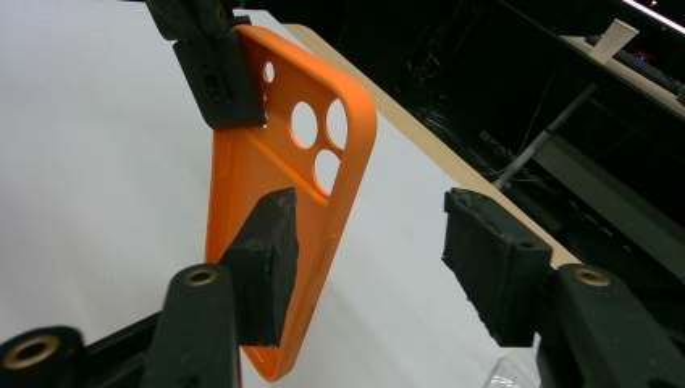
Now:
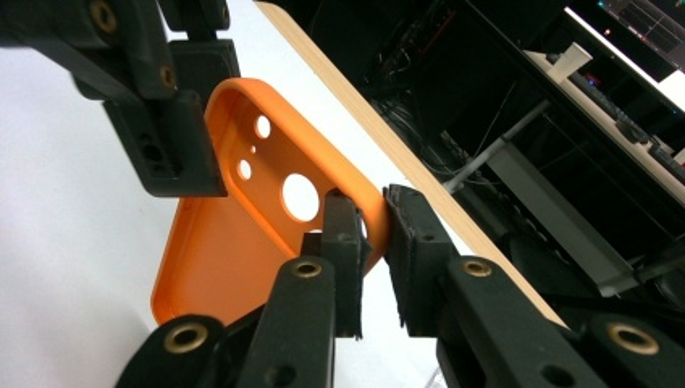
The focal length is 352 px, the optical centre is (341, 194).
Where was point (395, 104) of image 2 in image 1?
[429, 110]
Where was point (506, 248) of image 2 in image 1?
[565, 243]
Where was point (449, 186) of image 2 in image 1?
[496, 187]
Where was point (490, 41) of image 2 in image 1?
[521, 31]
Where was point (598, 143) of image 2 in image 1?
[658, 120]
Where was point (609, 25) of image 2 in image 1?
out of view
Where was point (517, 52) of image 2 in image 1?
[553, 38]
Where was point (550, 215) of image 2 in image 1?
[612, 207]
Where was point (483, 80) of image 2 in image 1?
[519, 73]
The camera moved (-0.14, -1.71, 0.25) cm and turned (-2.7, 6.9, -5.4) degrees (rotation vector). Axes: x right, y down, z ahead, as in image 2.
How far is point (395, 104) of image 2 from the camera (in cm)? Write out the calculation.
In image 1: (429, 110)
Lens distortion: small
Without the rotation = (429, 110) rotated by (2.7, -6.9, 5.4) degrees = (394, 101)
Parallax in y = 101 − 104 = -3 px, too small to triangulate
Depth ≈ 205.7 cm
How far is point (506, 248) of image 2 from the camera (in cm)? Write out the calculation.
In image 1: (565, 243)
Lens distortion: small
Without the rotation = (565, 243) rotated by (2.7, -6.9, 5.4) degrees = (504, 241)
Parallax in y = 241 − 248 = -7 px, too small to triangulate
Depth ≈ 96.1 cm
